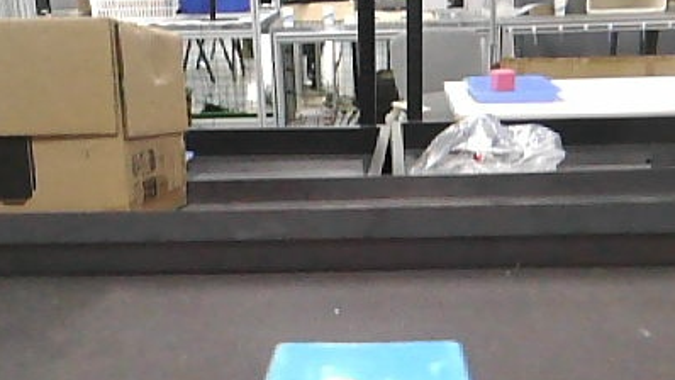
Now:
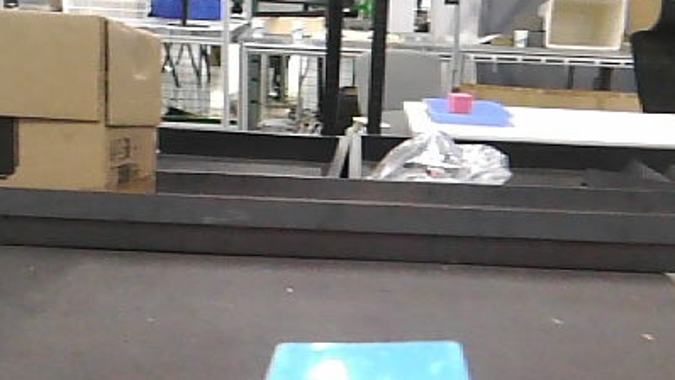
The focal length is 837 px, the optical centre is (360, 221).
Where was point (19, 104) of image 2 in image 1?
[30, 121]
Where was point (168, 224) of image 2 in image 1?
[200, 242]
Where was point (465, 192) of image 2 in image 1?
[521, 183]
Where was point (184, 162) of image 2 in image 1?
[217, 166]
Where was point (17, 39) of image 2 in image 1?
[23, 52]
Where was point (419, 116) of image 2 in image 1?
[461, 97]
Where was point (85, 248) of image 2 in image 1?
[113, 273]
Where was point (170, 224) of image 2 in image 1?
[202, 242]
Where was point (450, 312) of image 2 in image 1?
[519, 327]
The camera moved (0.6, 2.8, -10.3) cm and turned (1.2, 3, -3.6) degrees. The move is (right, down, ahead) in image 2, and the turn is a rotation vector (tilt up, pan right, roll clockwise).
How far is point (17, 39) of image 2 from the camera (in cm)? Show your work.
In image 1: (23, 52)
Lens distortion: small
Corrected for the turn = (23, 52) rotated by (-1.2, -3, 3.6) degrees = (-16, 44)
Shift in x = -16 - 17 = -33 px
Pixels from centre = -16 - 360 = -376 px
Depth = (focal length · move right - pixels from centre · move ahead) / shift = (837 · 0.6 - (-376) · (-10.3)) / (-33) = (502.2 - 3872.8) / (-33) = -3370.6 / (-33) = 102.1 cm
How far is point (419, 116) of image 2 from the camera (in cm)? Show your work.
In image 1: (461, 97)
Lens distortion: small
Corrected for the turn = (461, 97) rotated by (-1.2, -3, 3.6) degrees = (424, 121)
Shift in x = 424 - 419 = 5 px, too small to triangulate
Estimated depth ≈ 236.9 cm
